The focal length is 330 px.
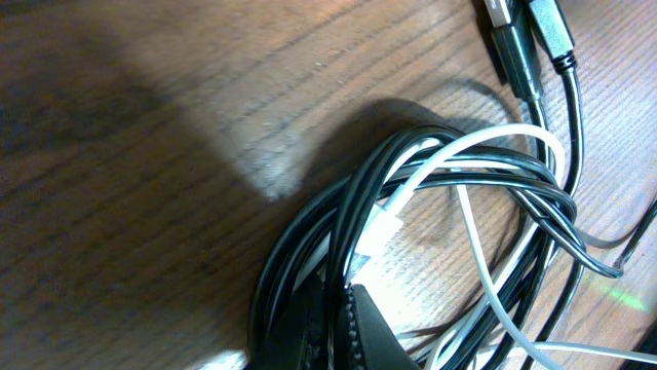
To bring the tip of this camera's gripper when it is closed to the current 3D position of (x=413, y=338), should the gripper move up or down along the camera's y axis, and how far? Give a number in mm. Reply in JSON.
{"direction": "down", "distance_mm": 24}

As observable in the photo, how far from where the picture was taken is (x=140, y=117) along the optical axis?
6.5cm

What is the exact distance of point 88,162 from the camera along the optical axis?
63mm

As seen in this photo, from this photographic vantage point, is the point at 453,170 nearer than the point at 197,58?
No

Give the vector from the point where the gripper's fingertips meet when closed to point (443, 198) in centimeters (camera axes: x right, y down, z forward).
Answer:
(3.9, -2.9, 1.7)

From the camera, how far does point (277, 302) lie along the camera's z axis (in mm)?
85

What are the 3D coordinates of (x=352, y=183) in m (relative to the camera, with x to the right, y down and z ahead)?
(0.005, -0.001, 0.083)

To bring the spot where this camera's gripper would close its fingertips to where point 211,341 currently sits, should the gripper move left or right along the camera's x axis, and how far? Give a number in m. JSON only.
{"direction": "left", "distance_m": 0.030}

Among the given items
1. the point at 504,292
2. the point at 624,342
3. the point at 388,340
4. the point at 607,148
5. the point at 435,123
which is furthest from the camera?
the point at 624,342

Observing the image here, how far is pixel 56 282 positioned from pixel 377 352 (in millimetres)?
64

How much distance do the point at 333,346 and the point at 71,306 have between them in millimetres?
57

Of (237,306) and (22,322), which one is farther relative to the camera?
(237,306)

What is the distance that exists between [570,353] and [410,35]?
23.9cm

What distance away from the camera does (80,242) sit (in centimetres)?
6.6

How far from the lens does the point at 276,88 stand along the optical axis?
0.077 meters

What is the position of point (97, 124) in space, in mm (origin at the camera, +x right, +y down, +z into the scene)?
(-44, -11, 62)

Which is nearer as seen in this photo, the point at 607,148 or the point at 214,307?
the point at 214,307

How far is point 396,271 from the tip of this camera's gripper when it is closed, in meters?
0.028

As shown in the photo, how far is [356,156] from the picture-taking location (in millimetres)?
94

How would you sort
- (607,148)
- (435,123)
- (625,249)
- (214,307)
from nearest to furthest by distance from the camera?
1. (214,307)
2. (435,123)
3. (607,148)
4. (625,249)

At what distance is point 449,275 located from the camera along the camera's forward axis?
126mm

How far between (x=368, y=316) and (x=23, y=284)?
0.224ft

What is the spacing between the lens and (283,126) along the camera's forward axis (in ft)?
0.265

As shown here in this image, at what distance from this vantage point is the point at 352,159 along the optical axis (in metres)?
0.093

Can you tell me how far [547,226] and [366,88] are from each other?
0.091 m

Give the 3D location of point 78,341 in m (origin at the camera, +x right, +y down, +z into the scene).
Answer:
(-0.054, 0.033, 0.070)

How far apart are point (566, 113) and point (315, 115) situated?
0.400 feet
